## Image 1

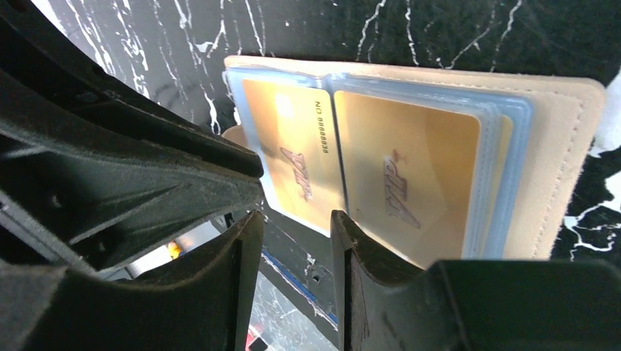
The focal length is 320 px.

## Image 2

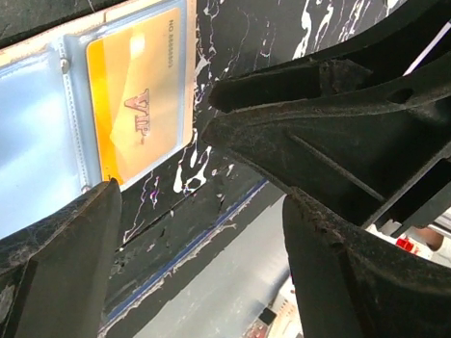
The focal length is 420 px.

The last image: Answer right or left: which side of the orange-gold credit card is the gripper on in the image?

Right.

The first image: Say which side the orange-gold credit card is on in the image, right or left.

Right.

